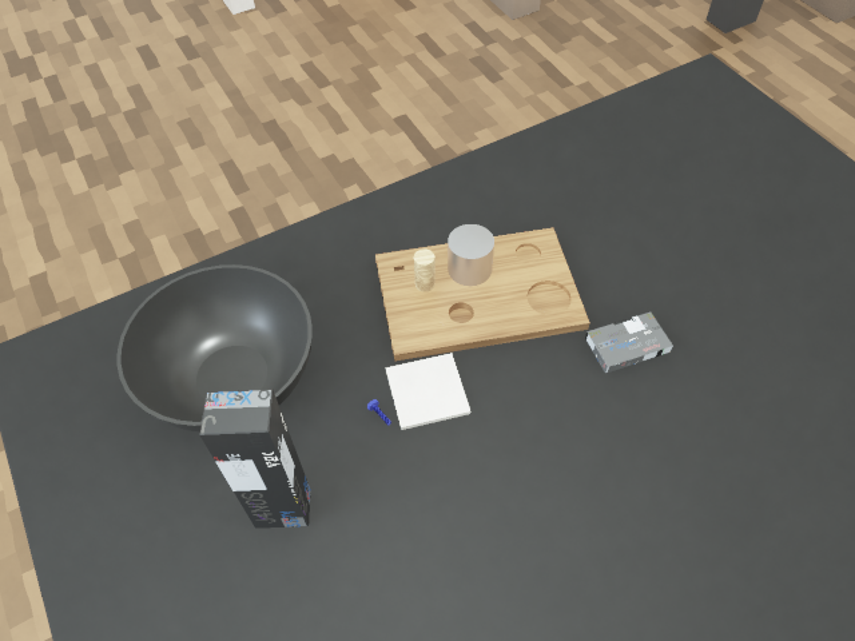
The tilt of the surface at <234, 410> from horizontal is 0°.
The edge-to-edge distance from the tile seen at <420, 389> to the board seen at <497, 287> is 0.4 cm.
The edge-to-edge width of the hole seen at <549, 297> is 3.8 cm.
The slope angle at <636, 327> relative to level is 0°.
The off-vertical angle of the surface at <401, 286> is 90°.
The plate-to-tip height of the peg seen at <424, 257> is 3.7 cm.
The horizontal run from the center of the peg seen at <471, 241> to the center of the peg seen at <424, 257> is 4.3 cm.
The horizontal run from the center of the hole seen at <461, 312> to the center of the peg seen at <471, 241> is 4.9 cm.
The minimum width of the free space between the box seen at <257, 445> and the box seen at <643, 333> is 25.2 cm.
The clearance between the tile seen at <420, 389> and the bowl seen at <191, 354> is 6.6 cm.
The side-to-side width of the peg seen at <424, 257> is 1.8 cm.
